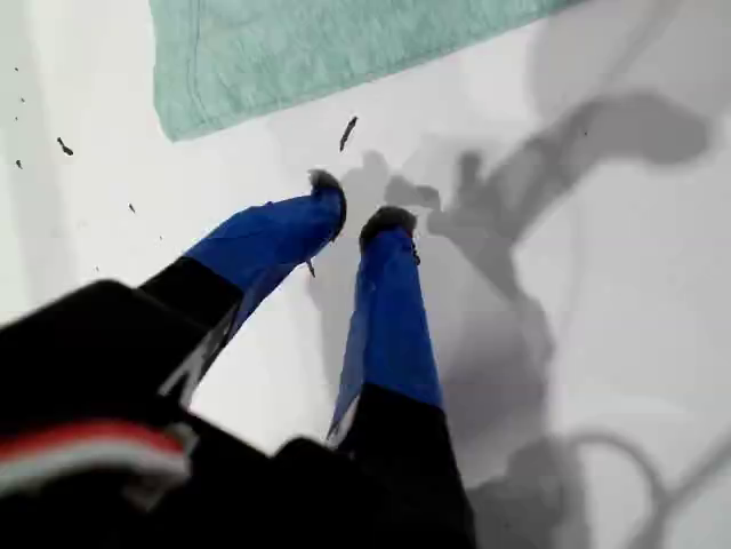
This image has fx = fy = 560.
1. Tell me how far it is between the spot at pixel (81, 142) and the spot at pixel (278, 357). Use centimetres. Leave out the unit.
13.1
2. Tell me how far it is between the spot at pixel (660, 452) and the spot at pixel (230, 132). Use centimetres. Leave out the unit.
18.0
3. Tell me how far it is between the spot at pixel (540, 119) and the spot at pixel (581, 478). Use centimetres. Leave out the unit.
11.3
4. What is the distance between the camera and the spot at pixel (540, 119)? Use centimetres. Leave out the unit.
16.0
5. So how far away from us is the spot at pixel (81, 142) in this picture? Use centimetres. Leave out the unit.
25.0
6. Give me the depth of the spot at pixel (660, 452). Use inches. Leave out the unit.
6.6
